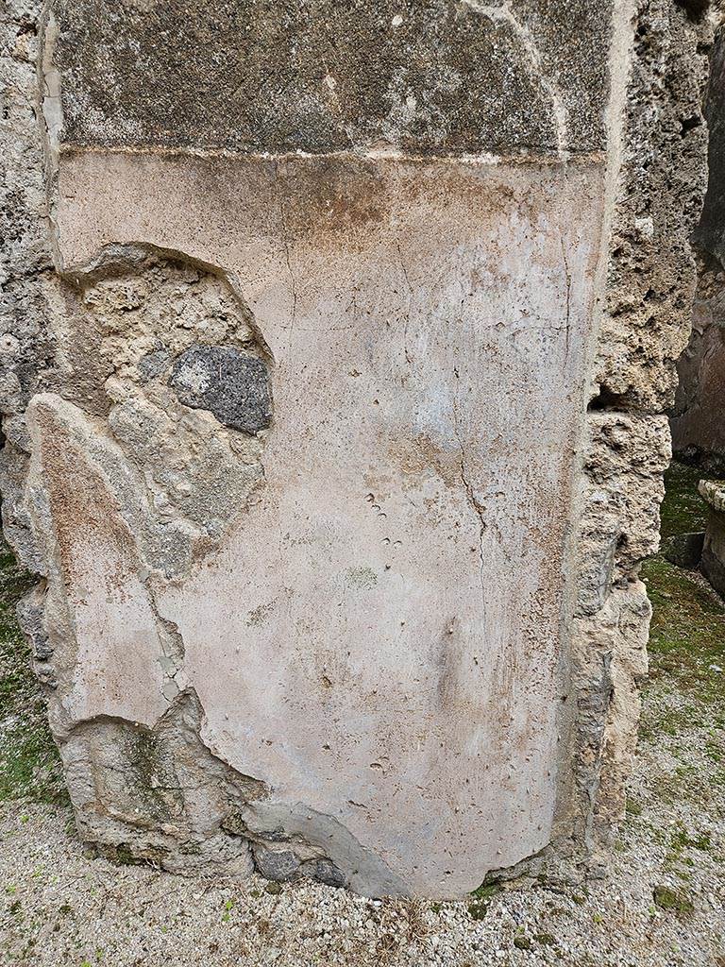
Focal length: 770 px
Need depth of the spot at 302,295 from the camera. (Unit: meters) Roughly 1.182m.
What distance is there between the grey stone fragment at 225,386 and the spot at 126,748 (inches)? Somewhere around 27.5in.
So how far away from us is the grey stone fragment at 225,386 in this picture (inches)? 48.3in, roughly.
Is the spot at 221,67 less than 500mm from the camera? no
